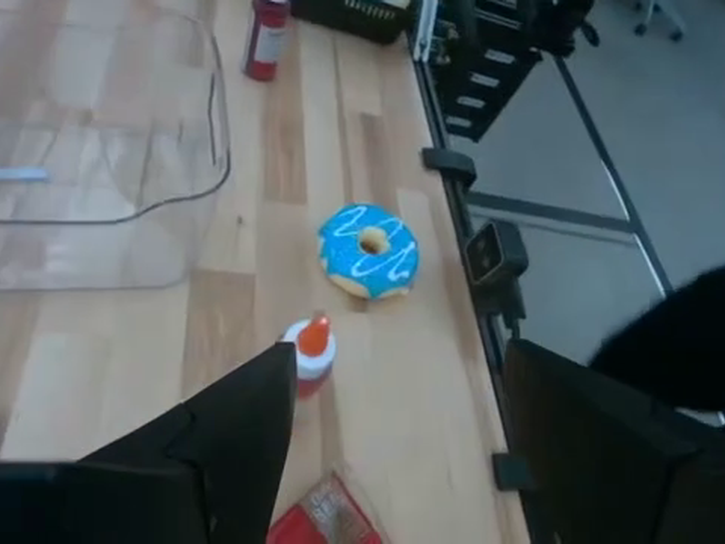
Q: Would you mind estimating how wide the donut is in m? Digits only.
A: 0.080
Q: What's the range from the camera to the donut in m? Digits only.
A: 0.402
